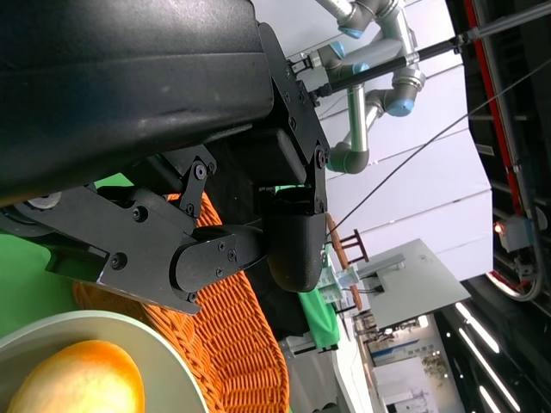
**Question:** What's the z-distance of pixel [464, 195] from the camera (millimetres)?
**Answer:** About 2038mm.

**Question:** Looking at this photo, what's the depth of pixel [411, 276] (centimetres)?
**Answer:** I'd say 145.2cm.

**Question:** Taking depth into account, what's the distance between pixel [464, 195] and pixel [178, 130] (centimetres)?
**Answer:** I get 226.7cm.

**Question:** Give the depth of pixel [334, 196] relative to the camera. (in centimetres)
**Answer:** Roughly 216.5cm from the viewpoint.

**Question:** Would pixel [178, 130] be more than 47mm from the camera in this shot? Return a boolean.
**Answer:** True

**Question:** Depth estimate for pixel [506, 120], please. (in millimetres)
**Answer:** Close to 3683mm.

